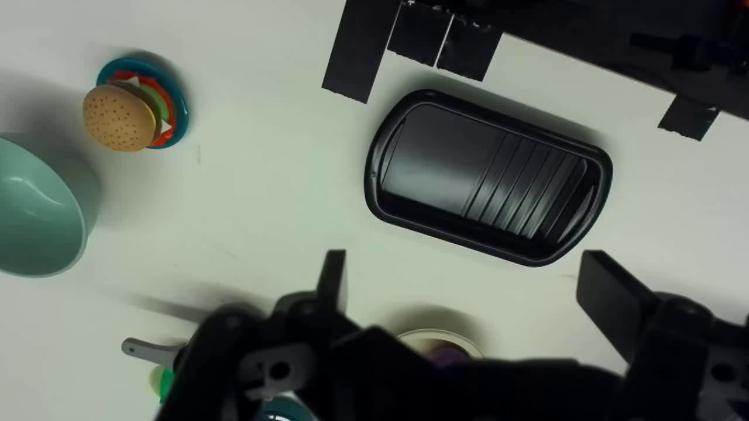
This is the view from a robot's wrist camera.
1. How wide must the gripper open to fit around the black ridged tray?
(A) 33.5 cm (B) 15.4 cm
B
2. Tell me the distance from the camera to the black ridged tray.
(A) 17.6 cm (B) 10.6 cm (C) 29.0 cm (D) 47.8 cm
D
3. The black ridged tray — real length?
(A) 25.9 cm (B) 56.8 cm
A
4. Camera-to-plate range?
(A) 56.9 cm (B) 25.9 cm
A
